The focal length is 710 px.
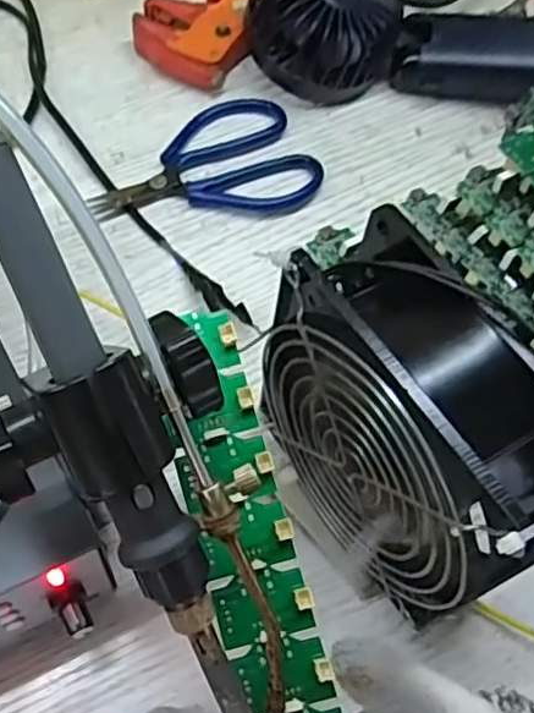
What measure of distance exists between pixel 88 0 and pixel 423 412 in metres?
0.409

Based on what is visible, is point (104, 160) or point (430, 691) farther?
point (104, 160)

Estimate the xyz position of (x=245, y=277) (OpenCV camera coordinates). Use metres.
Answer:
(-0.014, -0.040, 0.393)

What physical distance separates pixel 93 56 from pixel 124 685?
378 millimetres

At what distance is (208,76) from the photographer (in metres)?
0.448

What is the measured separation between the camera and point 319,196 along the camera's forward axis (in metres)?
0.424

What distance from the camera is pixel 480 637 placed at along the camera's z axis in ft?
0.983

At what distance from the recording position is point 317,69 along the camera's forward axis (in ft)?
1.439

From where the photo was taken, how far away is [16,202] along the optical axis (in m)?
0.163

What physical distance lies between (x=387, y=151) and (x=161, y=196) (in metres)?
0.135

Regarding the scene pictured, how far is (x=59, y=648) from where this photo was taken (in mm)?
276

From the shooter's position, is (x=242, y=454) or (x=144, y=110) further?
(x=144, y=110)

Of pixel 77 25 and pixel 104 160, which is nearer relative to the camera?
pixel 104 160

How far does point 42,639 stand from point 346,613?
13.2 cm

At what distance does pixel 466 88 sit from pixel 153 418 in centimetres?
34.6

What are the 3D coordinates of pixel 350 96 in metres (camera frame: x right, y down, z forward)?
(0.045, -0.149, 0.461)

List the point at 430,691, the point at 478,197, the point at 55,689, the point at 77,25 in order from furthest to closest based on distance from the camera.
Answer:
the point at 77,25 > the point at 478,197 > the point at 55,689 > the point at 430,691

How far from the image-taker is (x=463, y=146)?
1.478 feet

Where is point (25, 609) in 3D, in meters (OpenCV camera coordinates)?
(-0.093, 0.097, 0.252)

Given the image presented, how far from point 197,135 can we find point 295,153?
58 mm

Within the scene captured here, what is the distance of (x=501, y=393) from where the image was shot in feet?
0.737

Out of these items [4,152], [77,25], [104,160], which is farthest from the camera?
[77,25]

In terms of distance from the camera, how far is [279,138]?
445 mm
